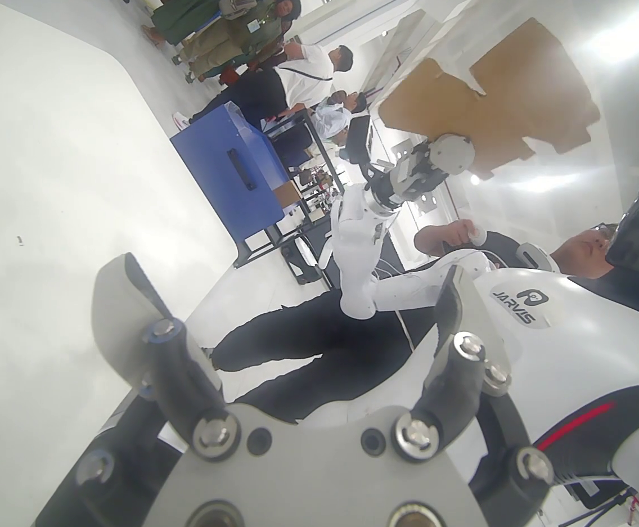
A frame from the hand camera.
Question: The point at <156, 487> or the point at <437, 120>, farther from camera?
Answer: The point at <437, 120>.

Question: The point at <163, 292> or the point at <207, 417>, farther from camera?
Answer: The point at <163, 292>.

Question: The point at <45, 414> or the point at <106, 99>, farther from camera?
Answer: The point at <106, 99>.

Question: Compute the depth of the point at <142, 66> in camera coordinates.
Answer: Approximately 2.156 m.

